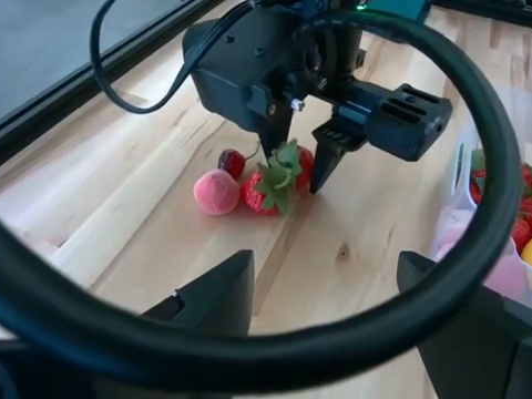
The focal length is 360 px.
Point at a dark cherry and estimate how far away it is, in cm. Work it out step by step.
Location: (233, 163)
Endpoints: (220, 154), (243, 170)
Apparent size = sqrt((243 - 220)**2 + (170 - 154)**2) = 28 px
Physical size ~ 2.2 cm
Depth = focal length * physical size / apparent size = 360 * 2.2 / 28 = 28.3 cm
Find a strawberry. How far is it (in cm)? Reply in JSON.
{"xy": [267, 190], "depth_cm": 26.0}
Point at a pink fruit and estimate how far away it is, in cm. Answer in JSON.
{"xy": [217, 191], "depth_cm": 25.7}
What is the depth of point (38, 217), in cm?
25.6
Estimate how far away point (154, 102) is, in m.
0.347
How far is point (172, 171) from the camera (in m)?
0.293
